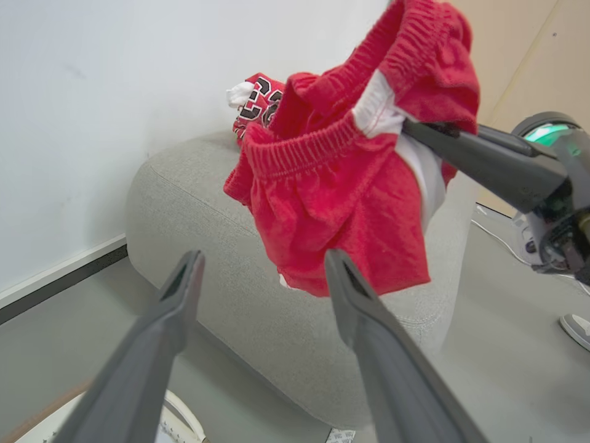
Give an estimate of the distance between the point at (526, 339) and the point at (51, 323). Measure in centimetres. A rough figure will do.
~119 cm

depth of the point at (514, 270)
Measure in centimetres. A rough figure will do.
I'd say 114 cm.

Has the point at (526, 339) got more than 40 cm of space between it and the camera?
yes

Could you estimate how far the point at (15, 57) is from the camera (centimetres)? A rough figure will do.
The depth is 36 cm.

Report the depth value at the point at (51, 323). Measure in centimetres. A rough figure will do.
Depth: 53 cm.

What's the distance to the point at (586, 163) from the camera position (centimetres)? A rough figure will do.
16 cm or so.

